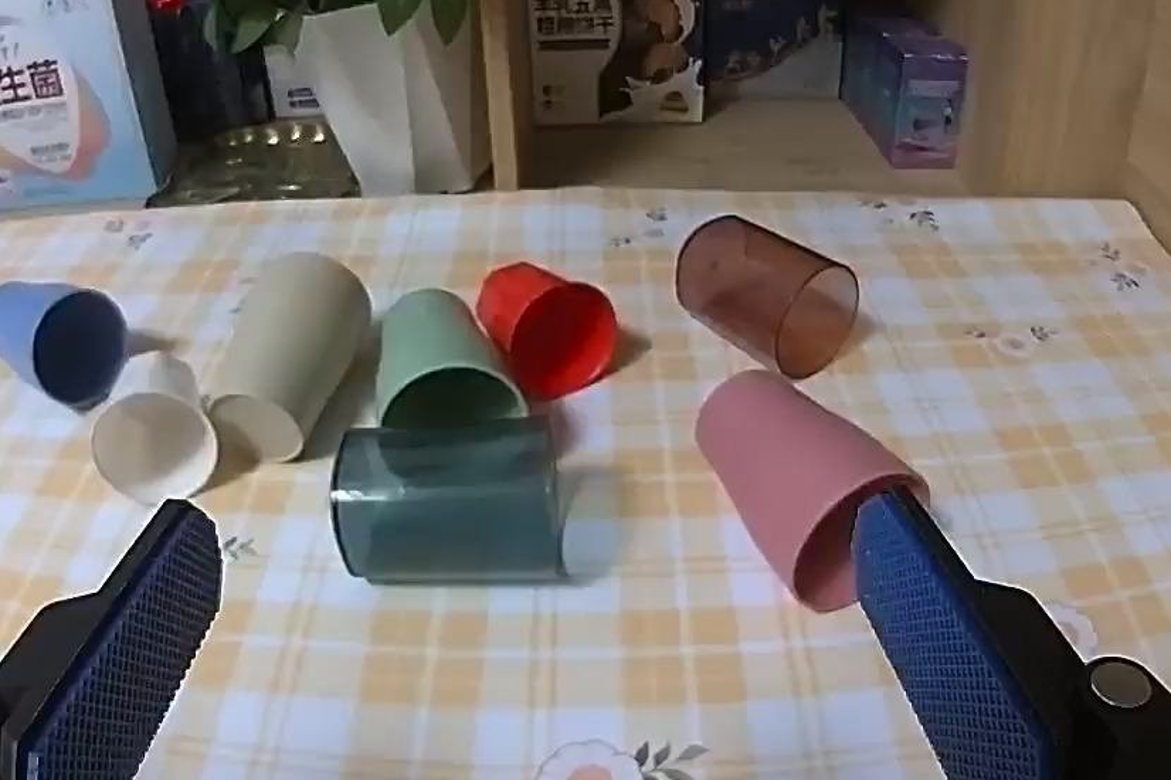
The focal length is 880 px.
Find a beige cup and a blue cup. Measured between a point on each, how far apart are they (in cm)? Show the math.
Beige cup: pixel (302, 328), depth ~ 45.5 cm
Blue cup: pixel (58, 333), depth ~ 47.9 cm
Difference across the image ~ 16.6 cm
Depth difference = 47.9 - 45.5 = 2.4 cm
Total distance = sqrt(difference across the image**2 + depth difference**2) = sqrt(16.6**2 + 2.4**2) = 16.8 cm
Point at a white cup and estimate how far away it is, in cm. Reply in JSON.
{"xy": [153, 437], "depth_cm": 41.4}
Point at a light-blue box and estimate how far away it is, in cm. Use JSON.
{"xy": [43, 91], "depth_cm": 75.6}
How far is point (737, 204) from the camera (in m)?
0.670
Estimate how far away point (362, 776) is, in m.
0.290
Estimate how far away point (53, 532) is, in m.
0.400
